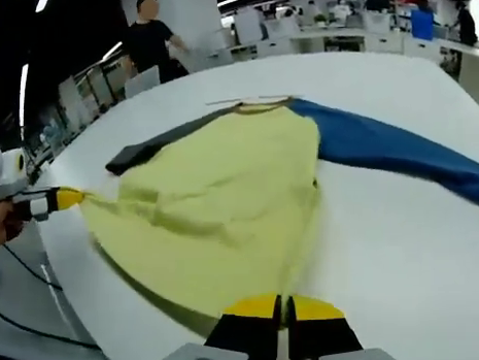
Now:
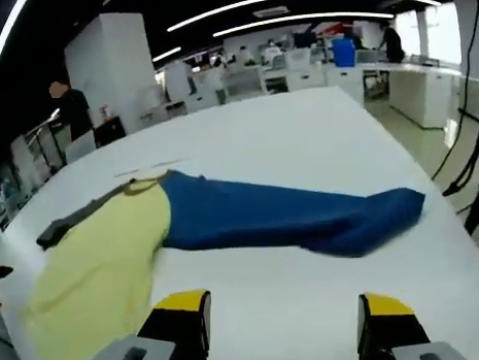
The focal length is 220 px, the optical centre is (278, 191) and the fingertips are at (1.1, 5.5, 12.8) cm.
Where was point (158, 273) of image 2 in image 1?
[322, 180]
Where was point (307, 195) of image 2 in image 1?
[437, 147]
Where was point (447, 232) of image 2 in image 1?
out of view
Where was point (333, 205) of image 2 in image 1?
[459, 162]
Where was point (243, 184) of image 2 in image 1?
[379, 122]
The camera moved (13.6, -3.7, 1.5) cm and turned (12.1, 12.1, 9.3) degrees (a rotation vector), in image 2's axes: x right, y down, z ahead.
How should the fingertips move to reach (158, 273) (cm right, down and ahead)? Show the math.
In image 1: (322, 180)
Lens distortion: too large to triangulate
Estimated depth ≈ 20.1 cm
Right of the camera ≈ -13.1 cm
Down from the camera ≈ 8.9 cm
From the fingertips = (right, down, depth) - fingertips = (-13.1, 8.9, 20.1) - (1.1, 5.5, 12.8) = (-14.2, 3.4, 7.3) cm
Is that point where the fingertips would close? no
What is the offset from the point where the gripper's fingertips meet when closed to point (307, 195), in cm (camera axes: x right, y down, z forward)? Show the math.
In image 1: (437, 147)
Lens distortion: too large to triangulate
Estimated depth ≈ 26.1 cm
Right of the camera = (x - centre x) * depth / focal length = (307 - 278) * 26.1 / 220 = 3.4 cm
Down from the camera = (y - centre y) * depth / focal length = (195 - 191) * 26.1 / 220 = 0.5 cm
From the fingertips = (right, down, depth) - fingertips = (3.4, 0.5, 26.1) - (1.1, 5.5, 12.8) = (2.3, -5.0, 13.3) cm
Is that point where the fingertips would close? no
